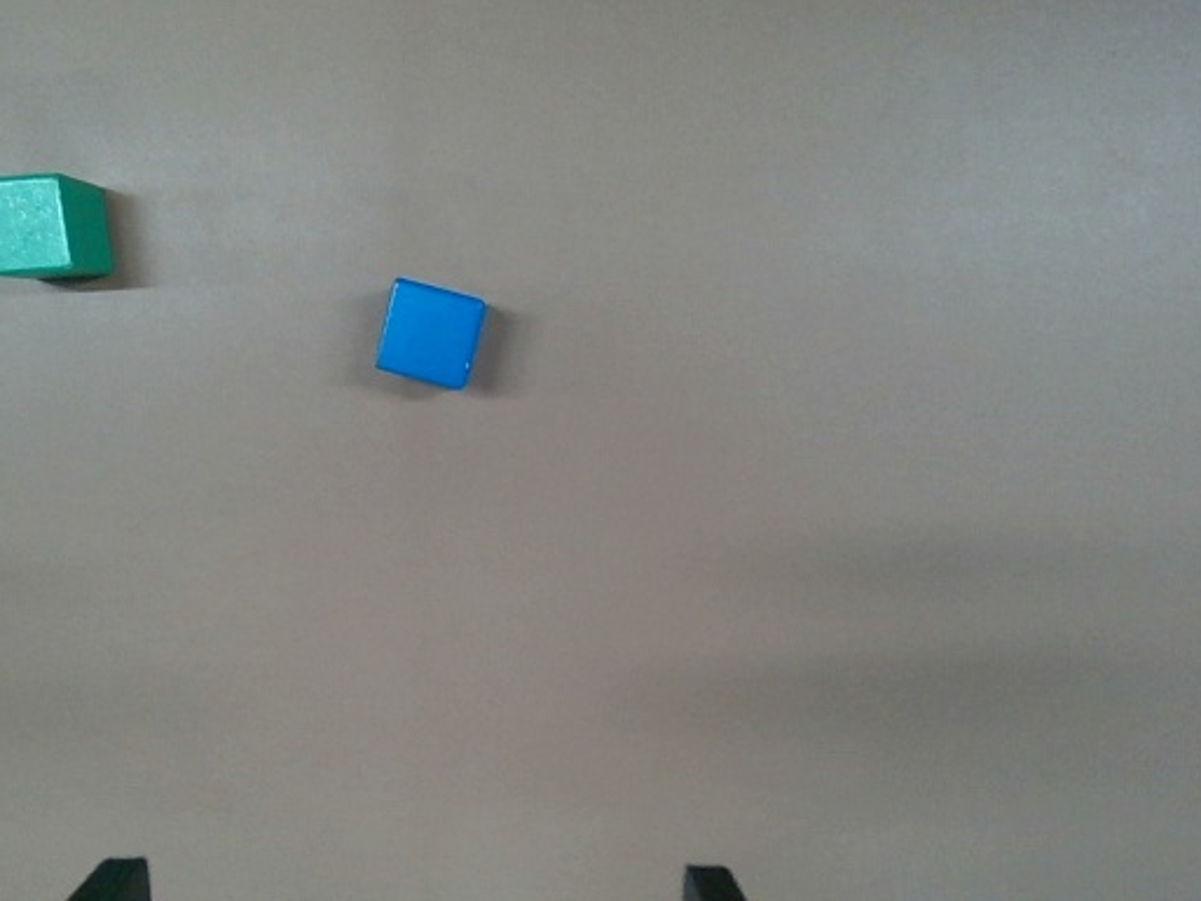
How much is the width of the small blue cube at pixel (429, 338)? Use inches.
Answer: 2 inches
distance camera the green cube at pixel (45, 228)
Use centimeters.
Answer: 49 centimeters
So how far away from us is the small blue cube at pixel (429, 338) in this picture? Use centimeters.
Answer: 49 centimeters
